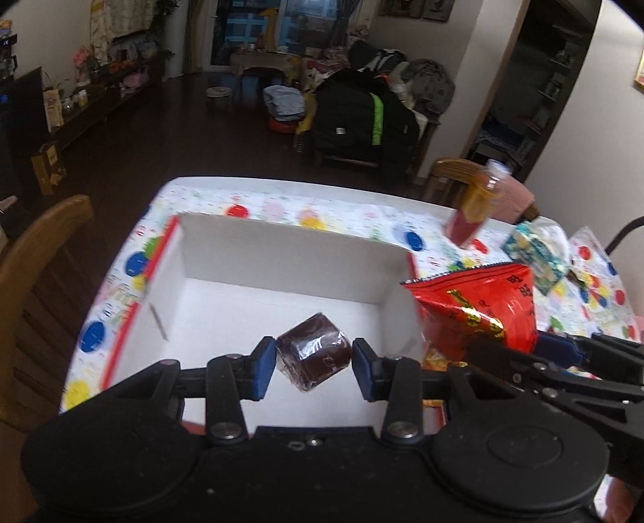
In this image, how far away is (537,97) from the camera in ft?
7.393

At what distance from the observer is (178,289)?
0.346 metres

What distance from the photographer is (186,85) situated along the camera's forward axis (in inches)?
118.36

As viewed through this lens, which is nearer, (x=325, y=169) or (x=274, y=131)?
(x=325, y=169)

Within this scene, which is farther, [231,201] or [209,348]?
[231,201]

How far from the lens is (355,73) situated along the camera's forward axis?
1.764 m

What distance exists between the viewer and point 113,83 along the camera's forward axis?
1.994 meters

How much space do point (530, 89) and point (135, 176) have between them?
13.327ft

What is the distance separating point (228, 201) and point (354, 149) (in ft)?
5.080

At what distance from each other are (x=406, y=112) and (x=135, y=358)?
6.356 ft

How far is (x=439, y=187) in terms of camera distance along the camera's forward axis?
905mm

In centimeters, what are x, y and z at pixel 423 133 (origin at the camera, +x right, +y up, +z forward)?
(75.1, 98.4, 184.4)

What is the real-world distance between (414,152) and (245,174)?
1.182 metres

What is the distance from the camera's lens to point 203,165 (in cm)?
181.6

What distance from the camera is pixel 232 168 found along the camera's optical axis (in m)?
1.841

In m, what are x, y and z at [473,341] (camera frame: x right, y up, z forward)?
(0.081, -0.035, 0.137)

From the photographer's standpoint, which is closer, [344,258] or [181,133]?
[344,258]

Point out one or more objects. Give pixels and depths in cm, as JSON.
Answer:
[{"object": "brown wrapped snack", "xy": [313, 352], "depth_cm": 13.6}, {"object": "red-and-white box", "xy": [282, 254], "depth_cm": 34.6}]
